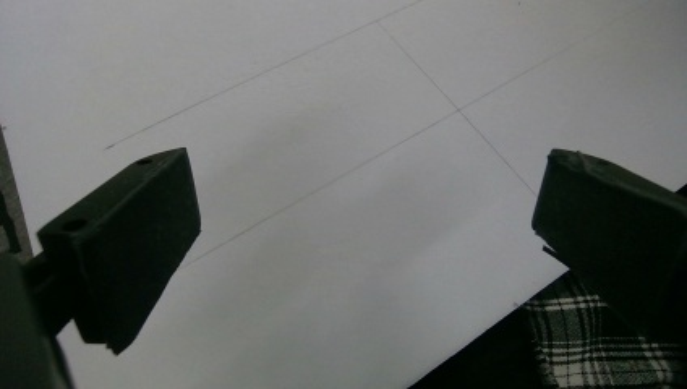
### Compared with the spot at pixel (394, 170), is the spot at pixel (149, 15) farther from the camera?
Yes.

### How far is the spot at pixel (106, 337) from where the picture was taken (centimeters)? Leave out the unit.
6.2

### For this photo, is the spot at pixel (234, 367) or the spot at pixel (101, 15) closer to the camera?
spot at pixel (234, 367)

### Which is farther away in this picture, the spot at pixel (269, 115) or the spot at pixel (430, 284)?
spot at pixel (269, 115)

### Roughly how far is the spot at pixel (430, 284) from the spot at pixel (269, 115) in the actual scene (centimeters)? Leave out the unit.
13.9

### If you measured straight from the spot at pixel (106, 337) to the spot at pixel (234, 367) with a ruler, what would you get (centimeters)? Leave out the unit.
11.7

